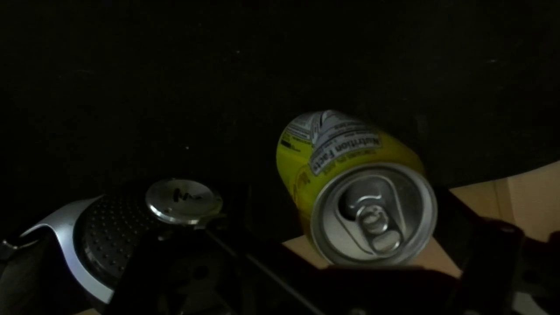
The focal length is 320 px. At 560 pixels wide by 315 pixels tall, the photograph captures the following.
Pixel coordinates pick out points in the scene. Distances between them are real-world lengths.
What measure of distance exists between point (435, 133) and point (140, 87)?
225mm

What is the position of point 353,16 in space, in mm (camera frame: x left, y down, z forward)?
(-51, -100, 226)

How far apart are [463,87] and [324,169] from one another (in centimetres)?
17.4

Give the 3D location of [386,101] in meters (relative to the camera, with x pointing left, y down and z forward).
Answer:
(-0.081, -0.044, 0.245)

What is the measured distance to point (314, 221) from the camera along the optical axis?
0.449ft

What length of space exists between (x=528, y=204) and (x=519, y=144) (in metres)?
0.063

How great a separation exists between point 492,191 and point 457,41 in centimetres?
13.7

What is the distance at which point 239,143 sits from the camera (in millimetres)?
240

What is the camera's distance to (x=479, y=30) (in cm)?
23.9

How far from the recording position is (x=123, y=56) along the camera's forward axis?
0.215 m

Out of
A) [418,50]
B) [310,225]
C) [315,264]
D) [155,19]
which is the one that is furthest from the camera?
[315,264]

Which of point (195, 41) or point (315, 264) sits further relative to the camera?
point (315, 264)

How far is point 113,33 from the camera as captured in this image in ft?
0.689

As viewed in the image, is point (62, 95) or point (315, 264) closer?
point (62, 95)

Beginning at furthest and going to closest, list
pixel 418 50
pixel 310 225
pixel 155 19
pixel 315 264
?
pixel 315 264 → pixel 418 50 → pixel 155 19 → pixel 310 225

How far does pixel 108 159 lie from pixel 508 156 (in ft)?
1.043

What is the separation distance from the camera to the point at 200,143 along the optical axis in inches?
9.31

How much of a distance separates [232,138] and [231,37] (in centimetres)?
7.1

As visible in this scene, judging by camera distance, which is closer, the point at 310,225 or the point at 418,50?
the point at 310,225

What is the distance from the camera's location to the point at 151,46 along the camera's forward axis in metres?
0.215

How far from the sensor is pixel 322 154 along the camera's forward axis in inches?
5.87

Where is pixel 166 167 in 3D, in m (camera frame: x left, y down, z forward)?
(0.085, 0.006, 0.238)

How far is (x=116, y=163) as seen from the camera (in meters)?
0.233
